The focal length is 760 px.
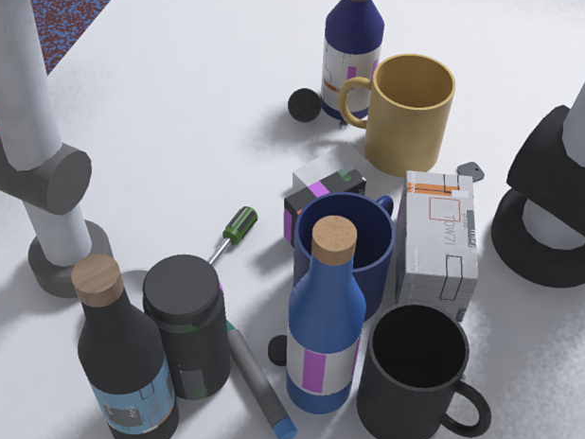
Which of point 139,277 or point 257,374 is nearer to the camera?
point 257,374

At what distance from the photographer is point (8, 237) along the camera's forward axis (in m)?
0.788

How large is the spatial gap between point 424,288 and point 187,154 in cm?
32.4

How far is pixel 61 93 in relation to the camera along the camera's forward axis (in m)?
0.920

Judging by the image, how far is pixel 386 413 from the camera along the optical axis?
61.6 centimetres

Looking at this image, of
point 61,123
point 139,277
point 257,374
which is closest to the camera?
point 257,374

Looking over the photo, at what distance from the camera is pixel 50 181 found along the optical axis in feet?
2.019

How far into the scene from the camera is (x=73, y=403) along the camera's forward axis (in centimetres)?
67.8

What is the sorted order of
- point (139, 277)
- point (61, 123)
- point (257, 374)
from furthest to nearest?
point (61, 123) > point (139, 277) > point (257, 374)

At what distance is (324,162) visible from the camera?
82.7 centimetres

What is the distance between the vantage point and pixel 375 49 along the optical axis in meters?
0.827

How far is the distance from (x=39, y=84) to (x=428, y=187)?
1.210ft

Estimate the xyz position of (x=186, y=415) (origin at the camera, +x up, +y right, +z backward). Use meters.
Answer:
(-0.174, -0.094, -0.673)

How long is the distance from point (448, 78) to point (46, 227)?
43.4 cm

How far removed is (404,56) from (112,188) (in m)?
0.348

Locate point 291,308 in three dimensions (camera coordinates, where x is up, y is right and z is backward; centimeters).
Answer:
(-6.8, -0.1, -57.7)

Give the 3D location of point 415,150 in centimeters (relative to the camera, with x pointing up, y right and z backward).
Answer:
(7.4, 13.2, -81.5)

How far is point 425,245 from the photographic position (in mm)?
696

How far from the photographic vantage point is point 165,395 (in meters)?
0.603

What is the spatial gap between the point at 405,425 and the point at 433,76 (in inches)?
15.44

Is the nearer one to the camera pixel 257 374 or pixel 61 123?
pixel 257 374

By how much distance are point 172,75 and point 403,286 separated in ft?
1.399

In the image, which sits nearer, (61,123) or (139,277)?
(139,277)
